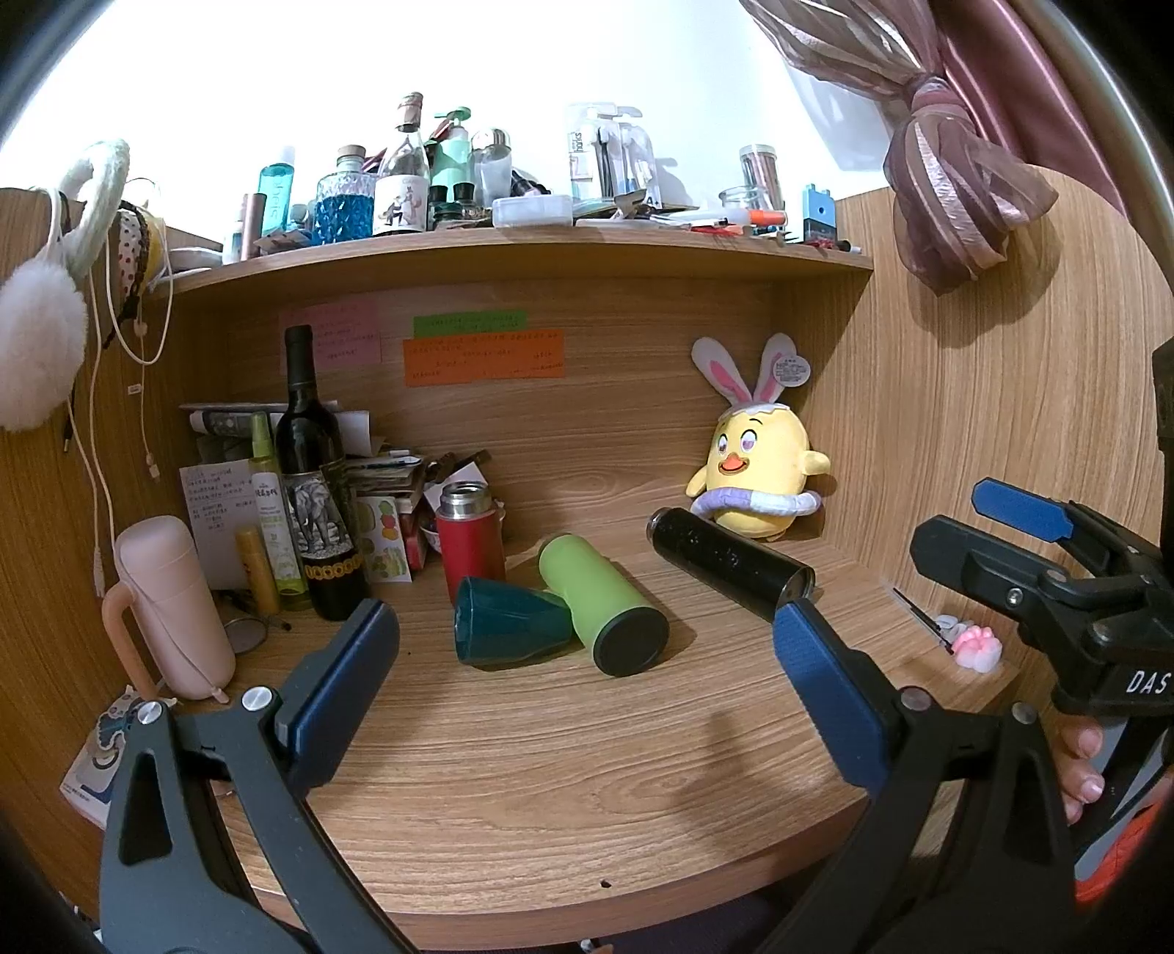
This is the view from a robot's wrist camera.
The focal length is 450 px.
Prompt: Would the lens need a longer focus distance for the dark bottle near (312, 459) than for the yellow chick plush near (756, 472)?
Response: no

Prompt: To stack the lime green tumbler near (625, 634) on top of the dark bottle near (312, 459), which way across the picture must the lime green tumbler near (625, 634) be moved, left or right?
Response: left

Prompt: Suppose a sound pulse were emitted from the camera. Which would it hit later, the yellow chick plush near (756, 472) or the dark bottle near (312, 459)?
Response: the yellow chick plush

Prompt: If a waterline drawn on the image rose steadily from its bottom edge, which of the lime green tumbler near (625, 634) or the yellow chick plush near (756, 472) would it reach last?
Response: the yellow chick plush

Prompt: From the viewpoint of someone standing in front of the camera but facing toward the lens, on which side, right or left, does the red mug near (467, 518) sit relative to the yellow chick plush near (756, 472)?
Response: right

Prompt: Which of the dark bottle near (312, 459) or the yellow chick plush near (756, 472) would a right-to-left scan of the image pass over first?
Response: the yellow chick plush

